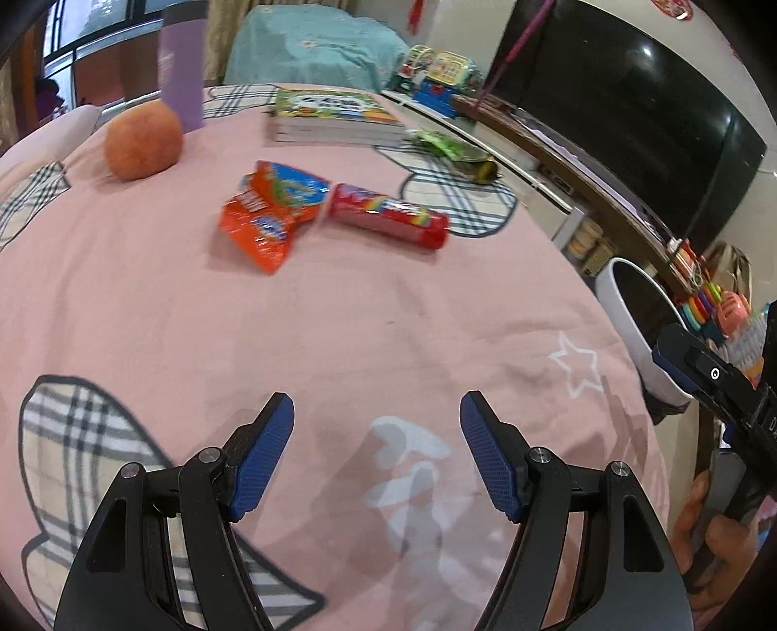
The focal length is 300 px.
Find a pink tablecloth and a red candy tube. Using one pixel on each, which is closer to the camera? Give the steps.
Pink tablecloth: pixel (340, 330), depth ~ 16.5 cm
Red candy tube: pixel (389, 216), depth ~ 20.3 cm
Comparison: 16.5 < 20.3
Closer: pink tablecloth
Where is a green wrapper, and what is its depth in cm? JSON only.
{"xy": [452, 151], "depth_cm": 32.2}
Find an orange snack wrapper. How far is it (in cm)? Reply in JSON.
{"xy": [267, 219], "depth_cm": 18.2}
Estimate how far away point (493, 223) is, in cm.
27.6
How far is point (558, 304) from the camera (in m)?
0.23
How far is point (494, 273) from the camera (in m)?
0.23
